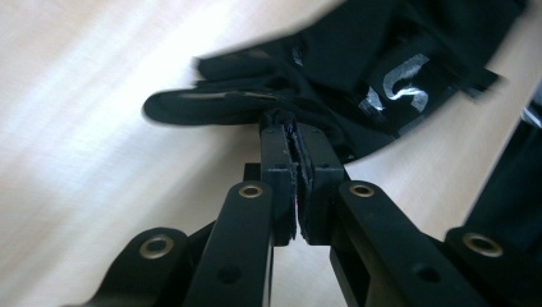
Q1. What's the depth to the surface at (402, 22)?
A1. 0.151 m.

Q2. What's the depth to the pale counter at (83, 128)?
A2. 0.142 m.

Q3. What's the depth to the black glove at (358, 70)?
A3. 0.151 m.

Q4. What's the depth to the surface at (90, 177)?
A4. 0.137 m.

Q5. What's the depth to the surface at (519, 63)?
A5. 0.211 m.

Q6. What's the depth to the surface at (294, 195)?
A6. 0.086 m.

